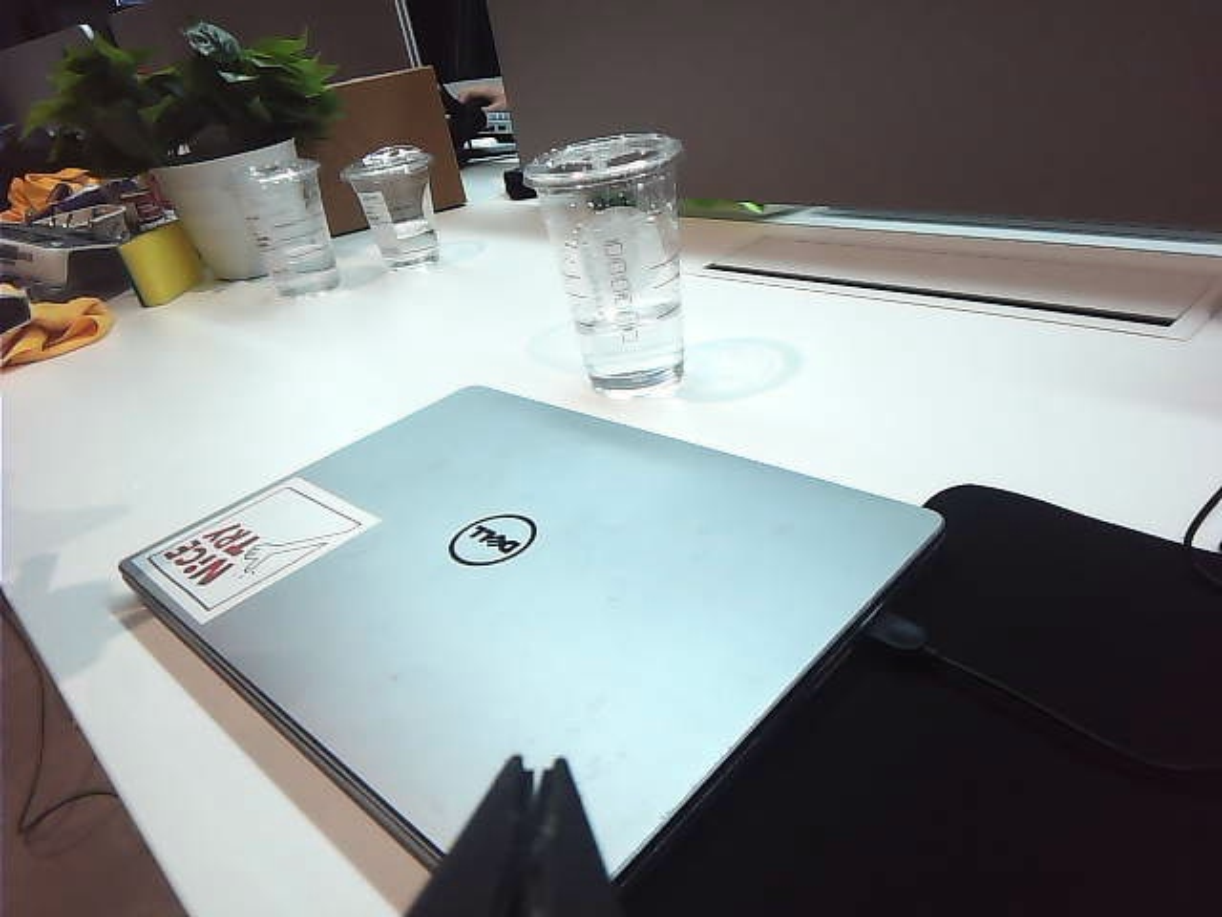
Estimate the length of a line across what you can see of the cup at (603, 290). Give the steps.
True size ≈ 15.6 cm
Opposite edges: (602, 138), (604, 392)
Size in pixels = √((604 - 602)² + (392 - 138)²) = 254 px
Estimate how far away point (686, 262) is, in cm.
79.2
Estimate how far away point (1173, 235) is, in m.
0.643
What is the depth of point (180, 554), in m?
0.430
